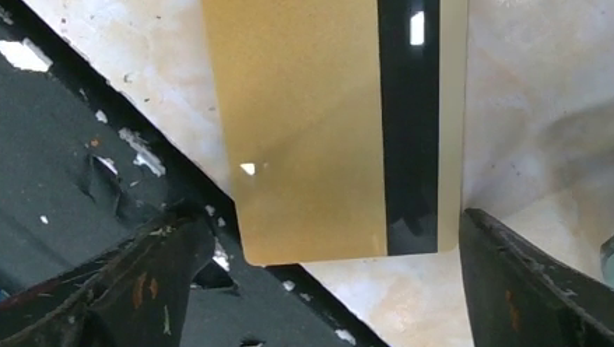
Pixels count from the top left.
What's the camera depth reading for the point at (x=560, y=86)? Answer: Seen from the camera, the point at (x=560, y=86) lies at a depth of 12.9cm.
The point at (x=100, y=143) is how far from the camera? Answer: From the viewpoint of this photo, the point at (x=100, y=143) is 14.0cm away.
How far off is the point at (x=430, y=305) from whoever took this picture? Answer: Along the camera's viewing axis, the point at (x=430, y=305) is 16.5cm out.
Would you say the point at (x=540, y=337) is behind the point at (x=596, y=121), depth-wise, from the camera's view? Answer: no
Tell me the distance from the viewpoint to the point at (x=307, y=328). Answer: The z-distance from the camera to the point at (x=307, y=328) is 16.9cm.
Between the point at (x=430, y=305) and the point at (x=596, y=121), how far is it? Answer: The distance separating the point at (x=596, y=121) and the point at (x=430, y=305) is roughly 6.6cm.
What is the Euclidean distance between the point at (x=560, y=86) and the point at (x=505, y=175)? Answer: The vector from the point at (x=560, y=86) to the point at (x=505, y=175) has a length of 2.5cm.
